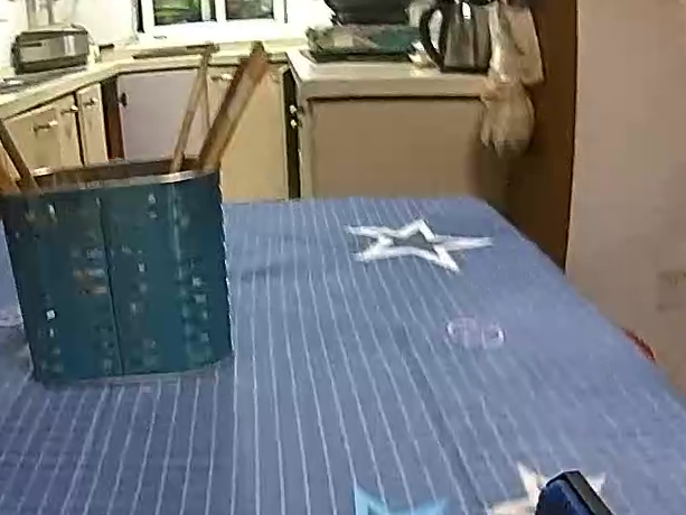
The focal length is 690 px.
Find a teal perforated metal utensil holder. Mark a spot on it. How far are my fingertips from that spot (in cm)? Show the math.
Where the fingertips would meet: pixel (261, 469), depth: about 12.9 cm
Teal perforated metal utensil holder: pixel (119, 251), depth: about 44.1 cm
Forward = object depth - fingertip depth = 44.1 - 12.9 = 31.2 cm
Right of the fingertips: about -8.9 cm
Down from the fingertips: about -5.5 cm
Straight-line distance = sqrt(forward^2 + right^2 + down^2) = sqrt(31.2^2 + (-8.9)^2 + (-5.5)^2) = 32.9 cm
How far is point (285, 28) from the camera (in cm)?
342.1
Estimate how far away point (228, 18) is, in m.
3.517
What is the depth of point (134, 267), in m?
0.446
